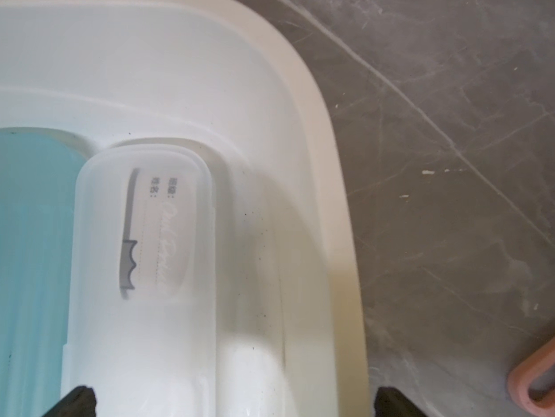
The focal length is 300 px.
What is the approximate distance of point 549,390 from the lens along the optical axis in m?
0.165

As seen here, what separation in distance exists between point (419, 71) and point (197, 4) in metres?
0.138

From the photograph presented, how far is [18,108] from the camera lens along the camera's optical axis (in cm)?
13.9

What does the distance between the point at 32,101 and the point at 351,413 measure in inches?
7.24

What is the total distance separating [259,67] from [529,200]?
6.31 inches

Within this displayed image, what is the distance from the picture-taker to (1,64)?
0.371ft

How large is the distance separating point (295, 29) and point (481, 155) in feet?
0.398

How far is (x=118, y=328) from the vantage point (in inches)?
5.34

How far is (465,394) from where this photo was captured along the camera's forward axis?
16.1cm

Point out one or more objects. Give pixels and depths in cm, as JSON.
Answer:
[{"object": "light blue pencil case", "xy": [2, 265], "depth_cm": 13.3}, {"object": "frosted white pencil case", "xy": [146, 309], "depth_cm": 13.9}]

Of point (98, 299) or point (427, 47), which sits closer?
point (98, 299)

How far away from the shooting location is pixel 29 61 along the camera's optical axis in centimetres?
11.3

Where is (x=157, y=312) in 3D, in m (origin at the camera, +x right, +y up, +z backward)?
(-0.060, -0.049, -0.139)

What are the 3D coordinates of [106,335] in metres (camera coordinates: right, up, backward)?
(-0.087, -0.060, -0.135)

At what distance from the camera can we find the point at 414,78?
7.43 inches

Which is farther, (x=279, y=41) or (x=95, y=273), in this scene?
(x=95, y=273)

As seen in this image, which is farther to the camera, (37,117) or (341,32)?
(341,32)

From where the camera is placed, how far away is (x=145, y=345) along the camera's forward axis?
13.5 cm
